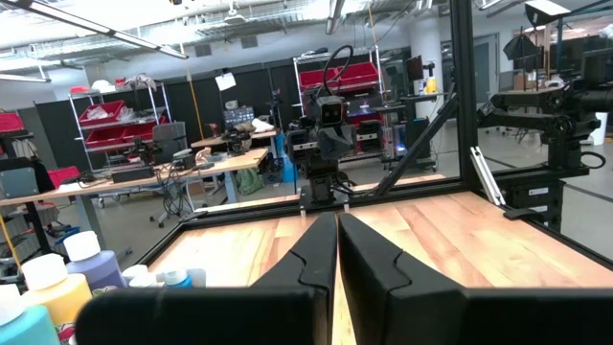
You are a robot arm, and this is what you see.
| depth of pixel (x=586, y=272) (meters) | 0.40 |
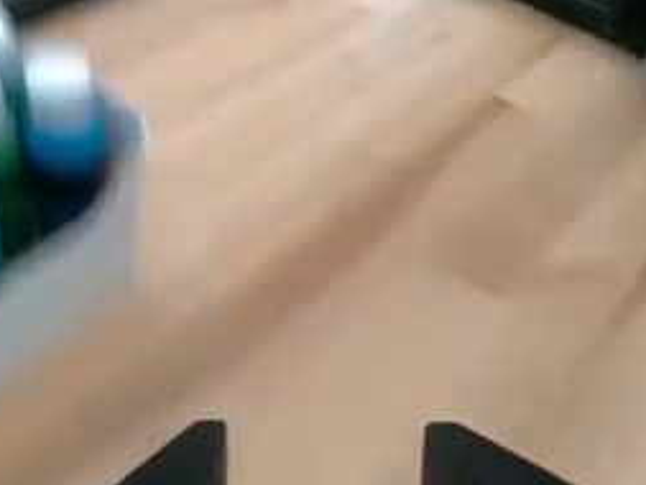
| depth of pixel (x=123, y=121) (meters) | 0.35 |
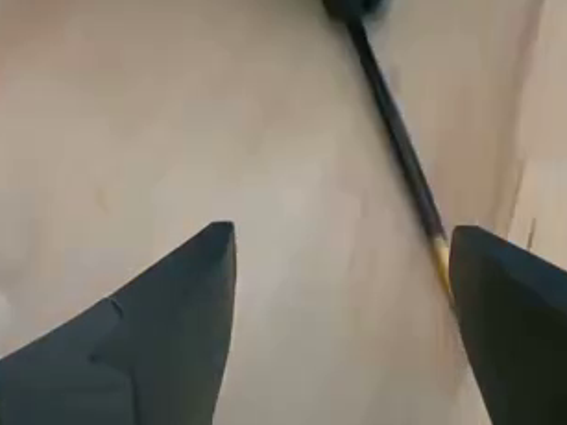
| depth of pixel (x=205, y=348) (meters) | 0.09 |
